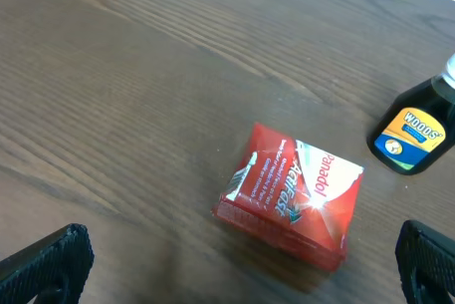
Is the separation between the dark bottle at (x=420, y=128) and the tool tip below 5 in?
No.
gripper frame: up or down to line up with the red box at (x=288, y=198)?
In the gripper's own frame, pointing straight at the red box at (x=288, y=198) requires the gripper to move down.
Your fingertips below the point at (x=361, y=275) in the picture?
No.
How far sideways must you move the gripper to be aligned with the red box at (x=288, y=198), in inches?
1.3 in right to line up with the red box at (x=288, y=198).
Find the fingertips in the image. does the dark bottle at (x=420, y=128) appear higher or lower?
In the image, the dark bottle at (x=420, y=128) appears higher than the fingertips.
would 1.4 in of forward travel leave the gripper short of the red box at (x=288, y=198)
Yes.
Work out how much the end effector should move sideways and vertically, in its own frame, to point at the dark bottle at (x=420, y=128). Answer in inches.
Aligning the claw with the dark bottle at (x=420, y=128) in gripper coordinates takes 5.3 in right and 1.3 in down.
